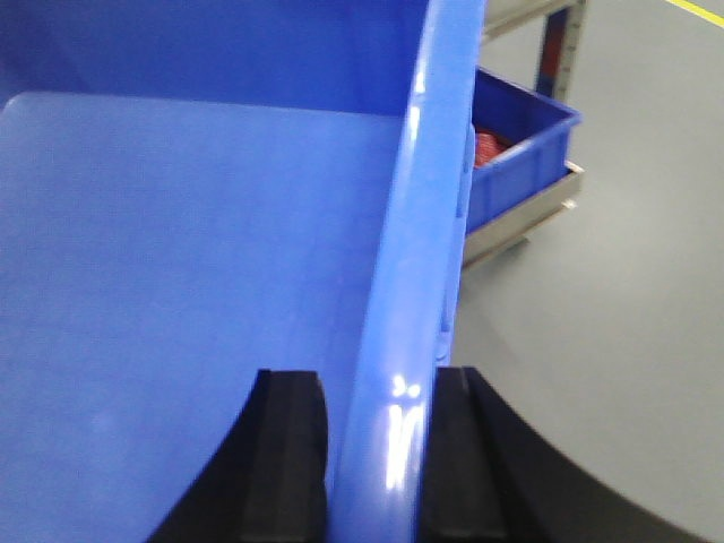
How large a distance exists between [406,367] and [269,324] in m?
0.185

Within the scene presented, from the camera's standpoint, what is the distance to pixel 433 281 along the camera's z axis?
0.362 ft

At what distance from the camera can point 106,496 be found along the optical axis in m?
0.275

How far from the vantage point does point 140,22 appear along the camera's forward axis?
339 millimetres

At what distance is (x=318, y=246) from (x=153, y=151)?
0.130 meters

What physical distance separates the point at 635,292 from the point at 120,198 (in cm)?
99.5

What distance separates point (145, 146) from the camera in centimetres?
35.4

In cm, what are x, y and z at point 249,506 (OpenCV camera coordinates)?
(-1.5, 3.5, 7.6)

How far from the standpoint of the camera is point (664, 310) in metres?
1.113

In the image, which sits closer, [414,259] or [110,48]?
[414,259]

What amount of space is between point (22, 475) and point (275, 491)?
0.837 ft

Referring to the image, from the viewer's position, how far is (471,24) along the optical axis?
0.181 meters

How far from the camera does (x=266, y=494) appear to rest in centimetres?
7.9

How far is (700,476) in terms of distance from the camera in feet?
3.676

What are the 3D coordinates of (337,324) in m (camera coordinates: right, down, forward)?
(-0.013, 0.039, 0.302)

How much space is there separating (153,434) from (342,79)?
0.730 feet

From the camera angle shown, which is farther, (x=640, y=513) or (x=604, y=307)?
(x=604, y=307)

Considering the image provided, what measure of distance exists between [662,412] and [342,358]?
1.067m

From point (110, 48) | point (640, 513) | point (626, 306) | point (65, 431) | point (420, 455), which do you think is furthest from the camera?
point (626, 306)

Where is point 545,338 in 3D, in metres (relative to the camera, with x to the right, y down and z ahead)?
(0.356, 0.167, 1.069)

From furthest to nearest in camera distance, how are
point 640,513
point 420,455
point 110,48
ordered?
1. point 110,48
2. point 420,455
3. point 640,513

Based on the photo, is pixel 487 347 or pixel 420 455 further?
pixel 487 347

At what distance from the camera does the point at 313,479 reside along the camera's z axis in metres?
0.085
